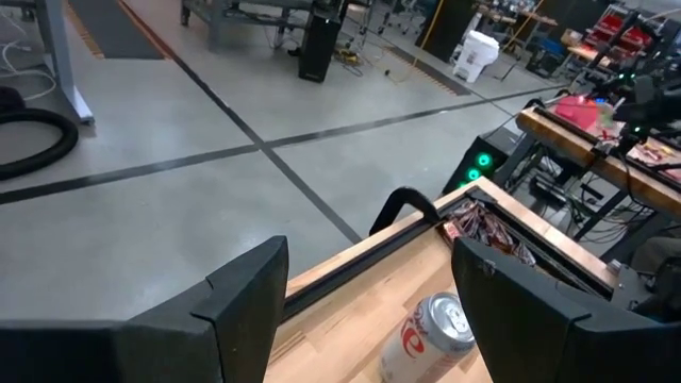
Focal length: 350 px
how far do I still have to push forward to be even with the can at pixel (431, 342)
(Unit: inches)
6.4
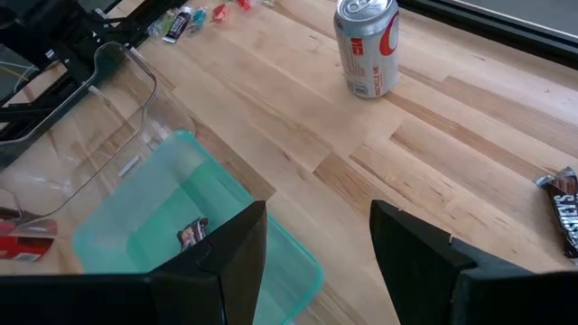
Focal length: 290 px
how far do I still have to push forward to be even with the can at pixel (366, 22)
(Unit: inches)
8.3
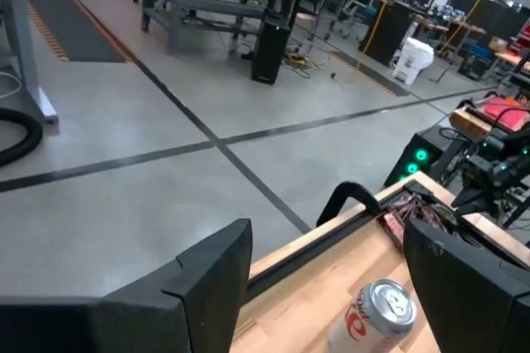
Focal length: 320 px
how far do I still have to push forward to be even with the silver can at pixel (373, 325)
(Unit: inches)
6.3
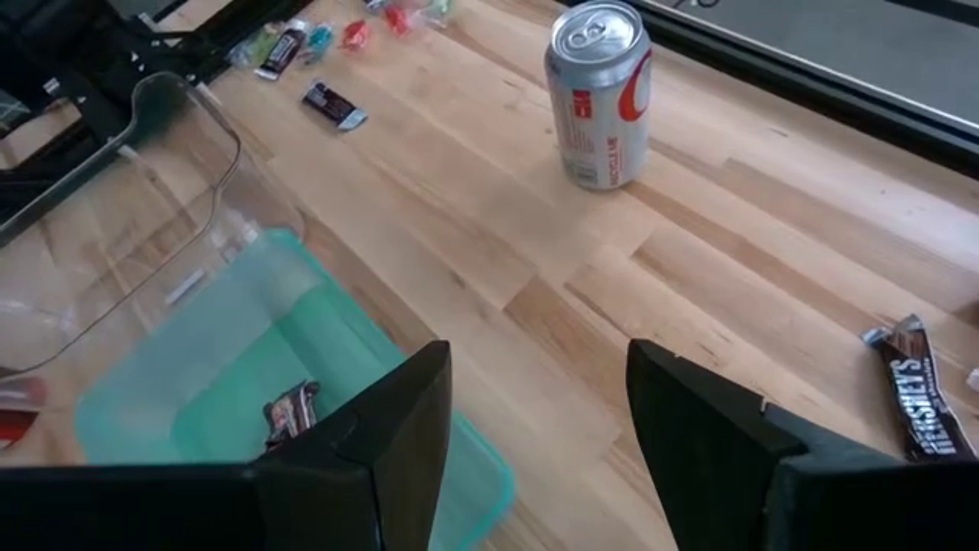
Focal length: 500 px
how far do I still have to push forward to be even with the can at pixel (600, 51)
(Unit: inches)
8.6
